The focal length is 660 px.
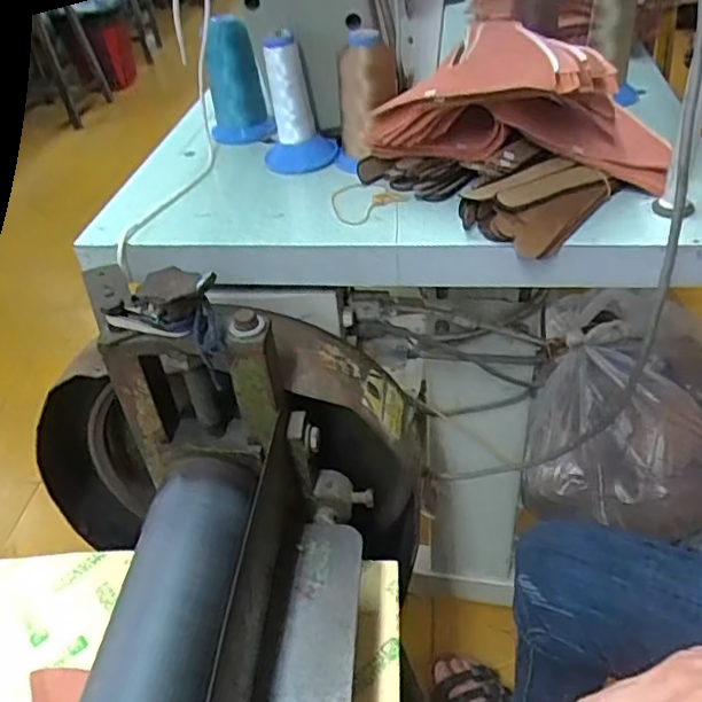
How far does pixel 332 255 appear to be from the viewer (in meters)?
0.52

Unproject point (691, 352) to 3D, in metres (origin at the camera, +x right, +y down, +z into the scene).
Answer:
(0.459, 0.002, 0.897)

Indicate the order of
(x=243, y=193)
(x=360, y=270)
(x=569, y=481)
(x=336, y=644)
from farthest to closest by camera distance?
(x=569, y=481)
(x=243, y=193)
(x=360, y=270)
(x=336, y=644)

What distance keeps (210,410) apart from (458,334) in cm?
28.6

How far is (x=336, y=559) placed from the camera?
19.44 inches

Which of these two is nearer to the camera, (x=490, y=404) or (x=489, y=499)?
(x=490, y=404)

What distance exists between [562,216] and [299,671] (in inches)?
14.63

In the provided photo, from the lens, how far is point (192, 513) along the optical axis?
438mm

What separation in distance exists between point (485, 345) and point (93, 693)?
461 mm

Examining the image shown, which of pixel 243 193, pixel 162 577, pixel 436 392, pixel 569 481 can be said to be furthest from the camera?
pixel 569 481

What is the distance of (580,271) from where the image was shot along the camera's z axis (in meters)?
0.50

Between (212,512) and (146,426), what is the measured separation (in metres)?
0.09

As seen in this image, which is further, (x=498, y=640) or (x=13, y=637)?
(x=498, y=640)

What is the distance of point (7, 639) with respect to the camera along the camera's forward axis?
56.0cm

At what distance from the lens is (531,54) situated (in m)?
0.48

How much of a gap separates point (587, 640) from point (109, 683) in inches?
15.16

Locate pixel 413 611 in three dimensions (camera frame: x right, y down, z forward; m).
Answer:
(0.095, 0.398, 1.013)

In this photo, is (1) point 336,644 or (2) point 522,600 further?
(2) point 522,600

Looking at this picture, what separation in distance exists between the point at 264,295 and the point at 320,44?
0.22 meters

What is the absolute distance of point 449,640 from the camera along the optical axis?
105.7 cm

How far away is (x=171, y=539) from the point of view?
1.393 ft

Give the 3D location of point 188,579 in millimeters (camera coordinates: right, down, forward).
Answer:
(-100, 140, 408)

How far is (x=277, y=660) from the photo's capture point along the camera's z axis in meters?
0.44
